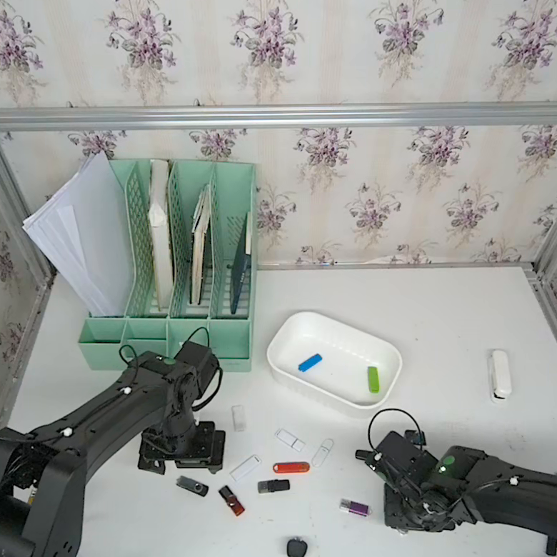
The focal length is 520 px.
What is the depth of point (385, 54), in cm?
92.4
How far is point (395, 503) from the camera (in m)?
0.78
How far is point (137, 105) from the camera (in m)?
0.97
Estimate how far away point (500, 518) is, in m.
0.57
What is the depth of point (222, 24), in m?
0.88
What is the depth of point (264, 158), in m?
1.07
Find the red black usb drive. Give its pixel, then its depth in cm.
(229, 496), 87.7 cm
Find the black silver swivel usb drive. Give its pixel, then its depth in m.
(199, 488), 0.887 m
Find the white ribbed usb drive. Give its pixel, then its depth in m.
(290, 440), 0.947 m
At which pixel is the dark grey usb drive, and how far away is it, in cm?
(270, 486), 89.7 cm
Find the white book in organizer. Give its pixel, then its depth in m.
(158, 213), 0.947 m
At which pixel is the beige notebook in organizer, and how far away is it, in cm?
(200, 218), 102.3 cm
